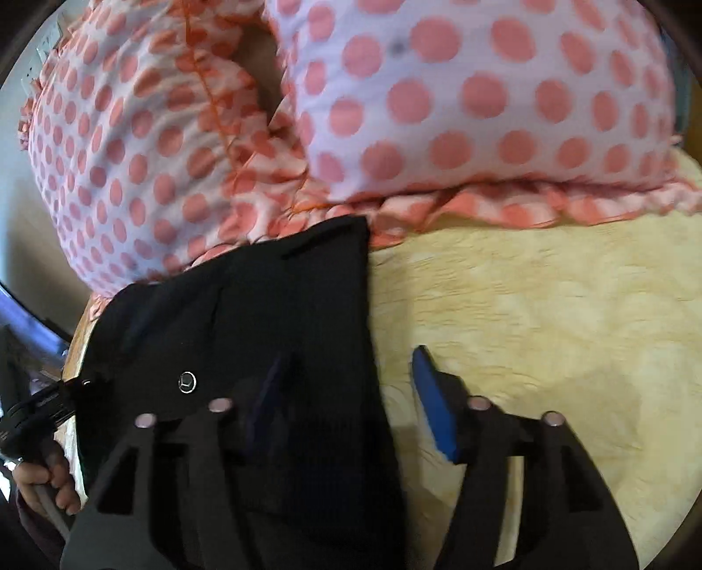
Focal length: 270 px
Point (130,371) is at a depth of 6.4 in.
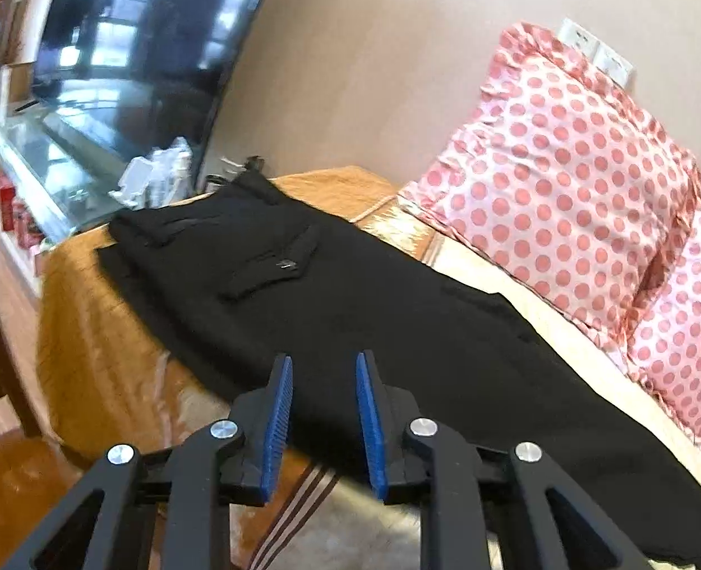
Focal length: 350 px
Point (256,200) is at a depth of 11.5 in.
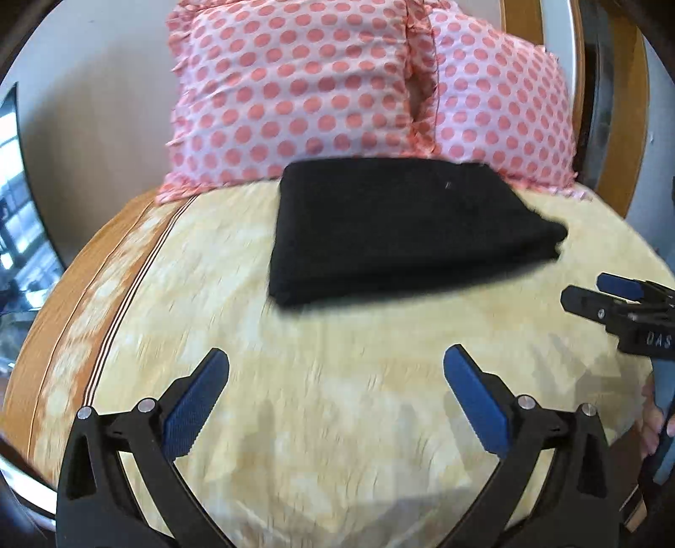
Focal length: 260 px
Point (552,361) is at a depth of 5.3 in.
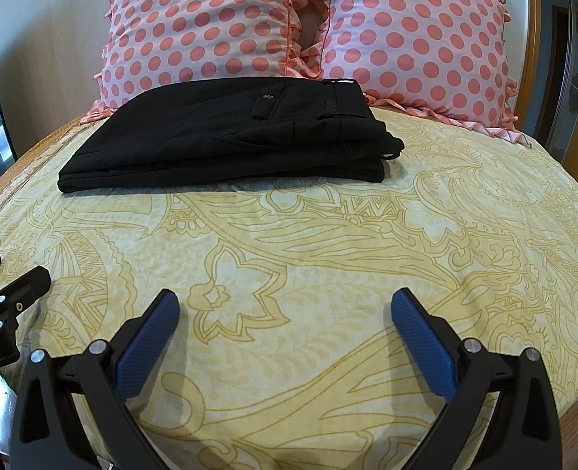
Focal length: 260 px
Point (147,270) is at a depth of 4.8 in.
